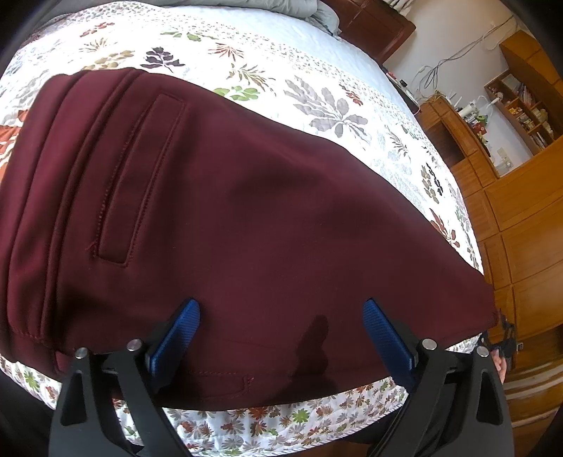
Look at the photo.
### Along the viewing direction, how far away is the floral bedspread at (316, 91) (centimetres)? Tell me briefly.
Maybe 31.6 centimeters.

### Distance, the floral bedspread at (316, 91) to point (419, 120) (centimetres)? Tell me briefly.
Just about 216.1 centimeters.

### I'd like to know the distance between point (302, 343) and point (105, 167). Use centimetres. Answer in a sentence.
I'd say 15.2 centimeters.

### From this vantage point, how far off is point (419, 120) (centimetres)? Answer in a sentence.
Point (419, 120) sits about 165.3 centimeters away.

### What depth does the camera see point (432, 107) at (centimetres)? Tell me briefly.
Depth: 149.2 centimeters.

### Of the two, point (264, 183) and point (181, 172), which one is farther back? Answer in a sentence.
It would be point (264, 183).

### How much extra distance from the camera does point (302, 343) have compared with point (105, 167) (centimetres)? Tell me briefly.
Close to 5.1 centimeters.

